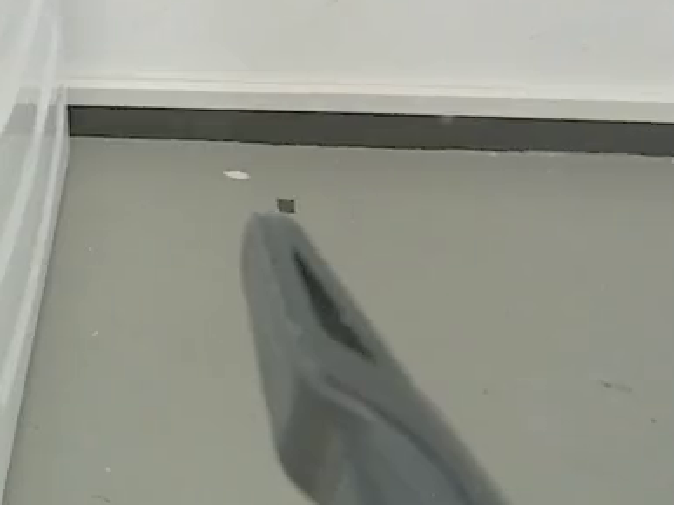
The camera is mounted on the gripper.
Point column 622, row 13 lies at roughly 34.7 in from the camera.
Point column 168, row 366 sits 27.8 in from the camera.
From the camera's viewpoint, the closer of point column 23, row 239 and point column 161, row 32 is point column 23, row 239.
